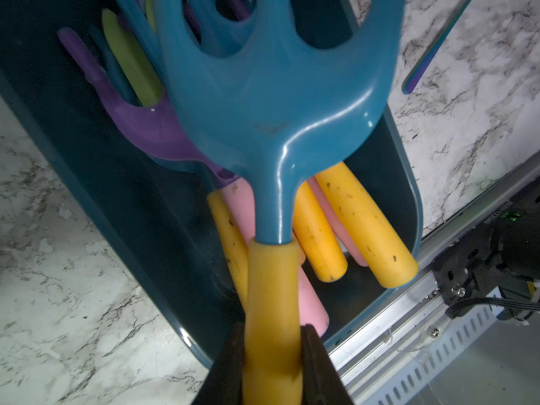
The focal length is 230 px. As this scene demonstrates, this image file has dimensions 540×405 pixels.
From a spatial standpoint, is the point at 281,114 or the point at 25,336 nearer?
the point at 281,114

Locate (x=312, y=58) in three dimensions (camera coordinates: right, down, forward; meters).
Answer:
(0.012, -0.038, 0.065)

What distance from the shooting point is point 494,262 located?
242 millimetres

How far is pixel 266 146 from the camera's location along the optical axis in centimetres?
6.6

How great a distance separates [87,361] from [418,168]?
12.46 inches

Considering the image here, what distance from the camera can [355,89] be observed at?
0.064 m

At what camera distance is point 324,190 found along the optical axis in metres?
0.135

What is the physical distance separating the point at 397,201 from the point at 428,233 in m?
0.120

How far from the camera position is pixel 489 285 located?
24.7cm

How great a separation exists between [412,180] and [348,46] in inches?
4.17

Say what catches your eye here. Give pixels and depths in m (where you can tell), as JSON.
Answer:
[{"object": "blue rake", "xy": [274, 105], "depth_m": 0.065}, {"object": "storage box", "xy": [113, 182]}]

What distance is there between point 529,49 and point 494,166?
12.3cm

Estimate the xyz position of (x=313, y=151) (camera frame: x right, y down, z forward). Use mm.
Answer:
(13, -14, 69)

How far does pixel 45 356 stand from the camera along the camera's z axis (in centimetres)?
15.5

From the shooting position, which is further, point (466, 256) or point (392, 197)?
point (466, 256)

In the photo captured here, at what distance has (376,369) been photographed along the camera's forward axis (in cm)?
23.1

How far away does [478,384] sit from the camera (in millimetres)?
274

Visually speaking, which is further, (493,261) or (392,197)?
(493,261)
